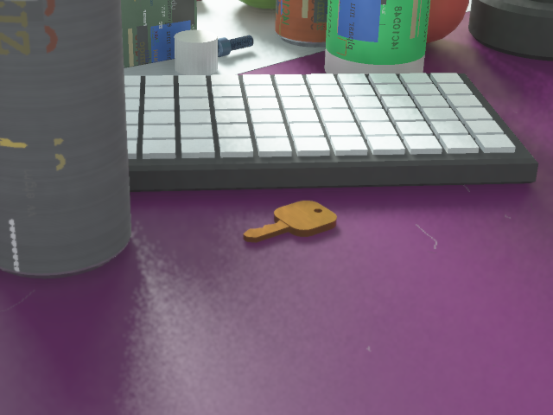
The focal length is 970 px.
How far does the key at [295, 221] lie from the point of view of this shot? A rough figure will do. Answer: ~17 in
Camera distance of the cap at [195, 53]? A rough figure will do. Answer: ~24 in
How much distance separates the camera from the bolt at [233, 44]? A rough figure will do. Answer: ~26 in
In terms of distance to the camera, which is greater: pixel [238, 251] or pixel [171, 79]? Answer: Pixel [171, 79]
